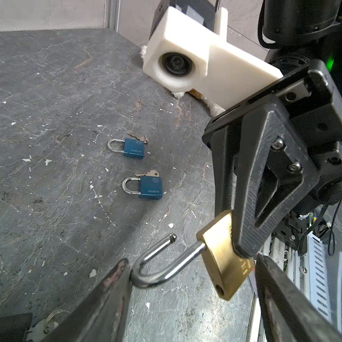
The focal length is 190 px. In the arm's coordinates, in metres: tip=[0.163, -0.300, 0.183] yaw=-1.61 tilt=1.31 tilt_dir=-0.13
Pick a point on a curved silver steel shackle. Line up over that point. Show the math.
Curved silver steel shackle: pixel (160, 275)
Going straight down, the gripper lands at: (139, 334)
Error right in the image ≈ -0.017 m (measured parallel to the ground, though from here the point appears right of the landing spot)
Error up in the image ≈ -0.004 m
Image right, in the arm's axes = (cos(yaw), sin(yaw)) = (cos(-1.61), sin(-1.61)) = (-0.039, -0.999)
Image up, in the arm's axes = (-sin(yaw), cos(yaw)) = (0.999, -0.039)
Move = error right × image right + error up × image up = -0.017 × (-0.039, -0.999) + (-0.004) × (0.999, -0.039) = (-0.003, 0.017) m
Goal = tip + move = (0.163, -0.300) + (-0.003, 0.017) = (0.160, -0.283) m
Distance to move = √((-0.003)² + 0.017²) = 0.017 m
Lined up already (within 0.02 m)? 0.017 < 0.02, so yes
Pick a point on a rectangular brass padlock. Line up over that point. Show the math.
Rectangular brass padlock: pixel (224, 266)
Going straight down, the gripper lands at: (139, 334)
Error right in the image ≈ 0.015 m
Error up in the image ≈ 0.004 m
Image right, in the arm's axes = (cos(yaw), sin(yaw)) = (cos(-1.61), sin(-1.61)) = (-0.039, -0.999)
Image up, in the arm's axes = (-sin(yaw), cos(yaw)) = (0.999, -0.039)
Move = error right × image right + error up × image up = 0.015 × (-0.039, -0.999) + 0.004 × (0.999, -0.039) = (0.003, -0.015) m
Goal = tip + move = (0.163, -0.300) + (0.003, -0.015) = (0.166, -0.315) m
Distance to move = √(0.003² + (-0.015)²) = 0.015 m
Lined up already (within 0.02 m)? 0.015 < 0.02, so yes
